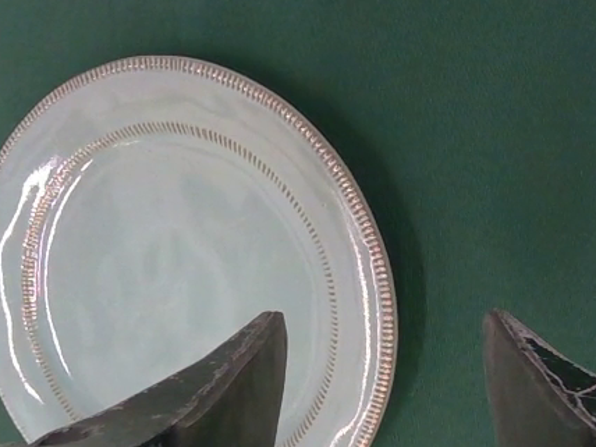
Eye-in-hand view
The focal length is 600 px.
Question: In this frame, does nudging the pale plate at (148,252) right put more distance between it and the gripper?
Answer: No.

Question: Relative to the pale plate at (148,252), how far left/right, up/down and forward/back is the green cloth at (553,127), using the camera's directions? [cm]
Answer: Right 17.5 cm / up 4.7 cm / back 5.4 cm.

